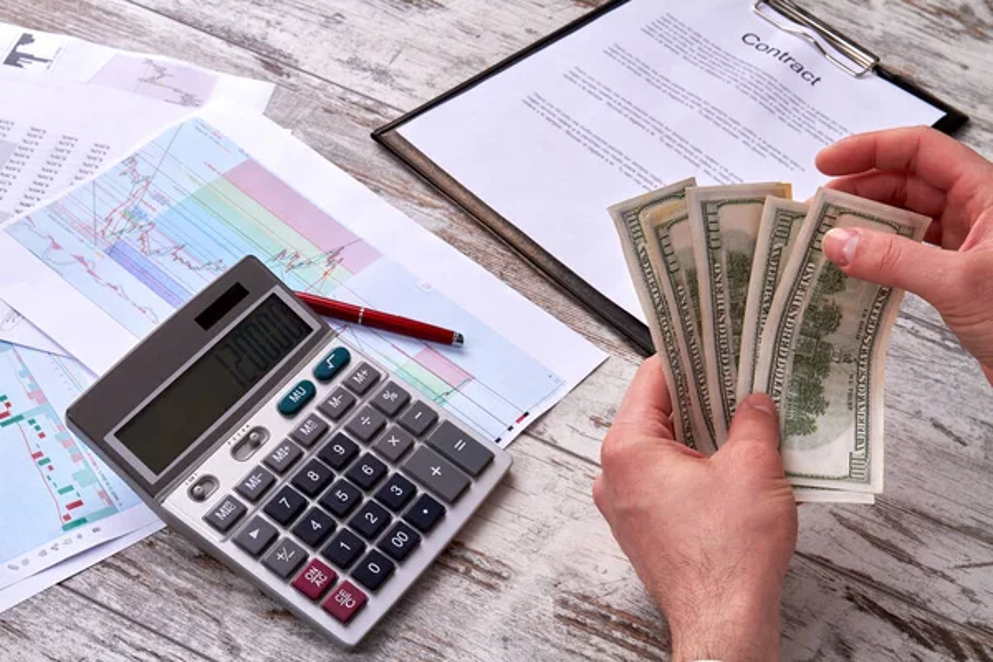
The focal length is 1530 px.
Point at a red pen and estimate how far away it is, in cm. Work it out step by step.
Position in the image: (379, 320)
Edge pixels: (295, 293), (464, 341)
Span in the image = sqrt((464 - 295)**2 + (341 - 293)**2) = 176 px
Physical span ~ 10.1 cm
Depth = focal length * physical span / span in the image = 1530 * 10.1 / 176 = 87.8 cm
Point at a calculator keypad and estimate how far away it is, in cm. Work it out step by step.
Position in the image: (346, 485)
Edge pixels: (263, 575), (429, 402)
Span in the image = sqrt((429 - 263)**2 + (575 - 402)**2) = 240 px
Physical span ~ 12.4 cm
Depth = focal length * physical span / span in the image = 1530 * 12.4 / 240 = 79.0 cm
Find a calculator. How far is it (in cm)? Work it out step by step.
Position in the image: (288, 452)
Edge pixels: (126, 356), (444, 548)
Span in the image = sqrt((444 - 126)**2 + (548 - 356)**2) = 371 px
Physical span ~ 19.3 cm
Depth = focal length * physical span / span in the image = 1530 * 19.3 / 371 = 79.6 cm
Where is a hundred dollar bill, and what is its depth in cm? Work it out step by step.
Position in the image: (833, 351)
Edge pixels: (823, 484), (843, 196)
Span in the image = sqrt((843 - 823)**2 + (484 - 196)**2) = 289 px
Physical span ~ 15.3 cm
Depth = focal length * physical span / span in the image = 1530 * 15.3 / 289 = 81.0 cm
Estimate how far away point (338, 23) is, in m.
1.050
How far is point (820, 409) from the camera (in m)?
0.807
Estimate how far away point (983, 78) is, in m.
1.052
